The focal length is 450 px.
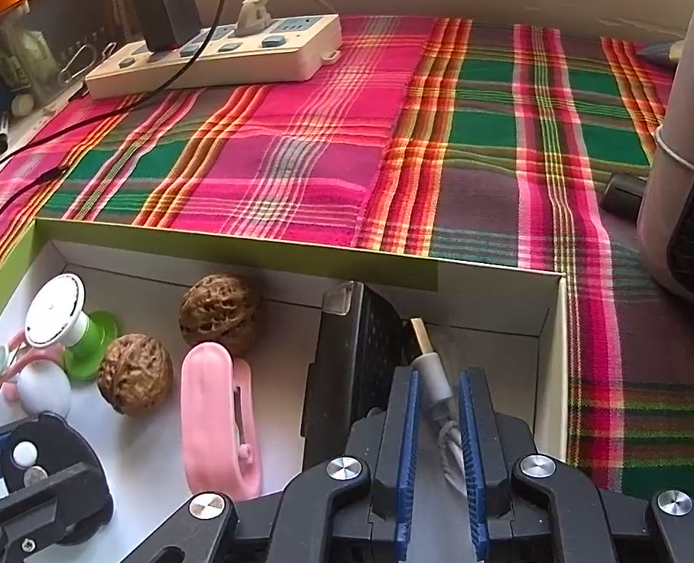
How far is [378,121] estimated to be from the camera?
24.2 cm

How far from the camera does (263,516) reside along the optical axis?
0.243ft

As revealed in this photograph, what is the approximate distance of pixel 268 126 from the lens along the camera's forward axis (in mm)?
258

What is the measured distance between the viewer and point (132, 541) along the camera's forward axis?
0.399ft

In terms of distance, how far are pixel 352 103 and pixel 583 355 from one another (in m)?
0.20

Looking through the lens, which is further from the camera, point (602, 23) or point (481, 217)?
point (602, 23)

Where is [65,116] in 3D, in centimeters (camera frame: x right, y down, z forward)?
(-29.7, -16.0, 36.7)

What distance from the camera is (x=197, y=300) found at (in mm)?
140

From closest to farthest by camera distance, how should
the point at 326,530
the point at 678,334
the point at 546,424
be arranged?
the point at 326,530 < the point at 546,424 < the point at 678,334

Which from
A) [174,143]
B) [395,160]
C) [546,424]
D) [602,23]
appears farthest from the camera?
[602,23]

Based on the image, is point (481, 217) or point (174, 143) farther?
point (174, 143)

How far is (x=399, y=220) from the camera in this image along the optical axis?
0.19 m

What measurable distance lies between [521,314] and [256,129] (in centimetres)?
19.5

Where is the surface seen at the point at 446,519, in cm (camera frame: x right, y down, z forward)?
(2.6, 6.9, 11.2)

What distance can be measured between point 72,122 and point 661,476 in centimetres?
48.7

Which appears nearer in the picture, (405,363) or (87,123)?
(405,363)

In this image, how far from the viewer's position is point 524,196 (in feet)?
0.60

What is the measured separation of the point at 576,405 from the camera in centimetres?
12.6

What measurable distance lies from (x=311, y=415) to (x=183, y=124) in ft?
0.79

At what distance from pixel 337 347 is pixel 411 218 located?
85mm

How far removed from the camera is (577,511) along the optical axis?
60 mm

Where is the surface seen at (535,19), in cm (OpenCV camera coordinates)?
(16.3, -24.4, 33.2)
